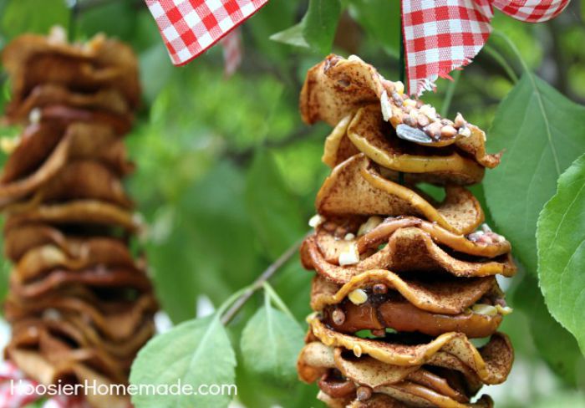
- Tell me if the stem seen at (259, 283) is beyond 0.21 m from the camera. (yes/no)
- yes
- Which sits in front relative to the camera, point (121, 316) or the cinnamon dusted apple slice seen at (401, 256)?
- Of point (121, 316) and the cinnamon dusted apple slice seen at (401, 256), the camera is closer to the cinnamon dusted apple slice seen at (401, 256).
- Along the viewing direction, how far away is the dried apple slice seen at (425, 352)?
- Along the camera's viewing axis, the dried apple slice seen at (425, 352) is 0.281 m out.
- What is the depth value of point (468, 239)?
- From where the picture was taken, point (468, 239) is about 0.292 m away.
